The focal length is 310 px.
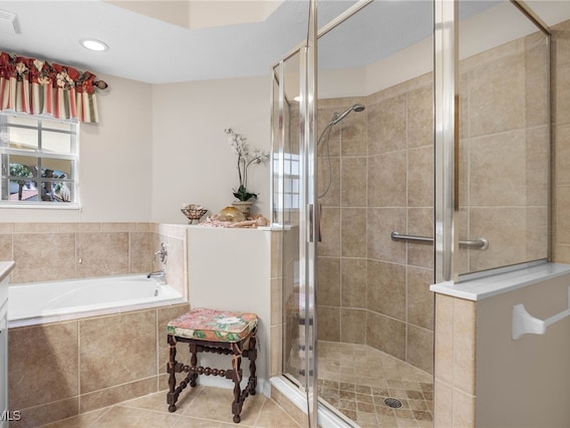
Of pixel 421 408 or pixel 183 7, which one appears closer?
pixel 421 408

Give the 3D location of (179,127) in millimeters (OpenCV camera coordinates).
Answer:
(-1039, -850, 2976)

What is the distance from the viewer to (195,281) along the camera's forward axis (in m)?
2.09

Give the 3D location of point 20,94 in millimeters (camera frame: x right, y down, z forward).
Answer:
(-2112, -950, 2376)

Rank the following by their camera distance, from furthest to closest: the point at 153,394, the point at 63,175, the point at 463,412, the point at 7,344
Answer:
the point at 63,175 → the point at 153,394 → the point at 7,344 → the point at 463,412

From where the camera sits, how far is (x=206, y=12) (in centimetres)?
204

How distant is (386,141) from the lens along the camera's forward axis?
6.69 ft

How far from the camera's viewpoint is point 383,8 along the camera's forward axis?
5.62ft

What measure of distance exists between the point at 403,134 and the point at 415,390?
149 cm

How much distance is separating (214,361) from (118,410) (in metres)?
0.59

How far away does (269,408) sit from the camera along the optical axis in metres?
1.82

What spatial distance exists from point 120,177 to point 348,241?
219 cm

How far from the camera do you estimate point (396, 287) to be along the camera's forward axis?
6.71 ft

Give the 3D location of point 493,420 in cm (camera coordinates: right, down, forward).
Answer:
(66, 65, 100)

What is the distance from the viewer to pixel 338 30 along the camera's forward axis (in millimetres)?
1782

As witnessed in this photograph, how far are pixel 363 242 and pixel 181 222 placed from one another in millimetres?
1765

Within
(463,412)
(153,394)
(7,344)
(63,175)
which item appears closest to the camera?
(463,412)

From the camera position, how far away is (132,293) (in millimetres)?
2673

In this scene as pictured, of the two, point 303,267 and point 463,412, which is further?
point 303,267

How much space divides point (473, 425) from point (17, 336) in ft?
6.74

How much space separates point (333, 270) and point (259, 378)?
84cm

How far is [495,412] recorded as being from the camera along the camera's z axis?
101 centimetres

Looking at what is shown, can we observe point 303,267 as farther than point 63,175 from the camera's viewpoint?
No
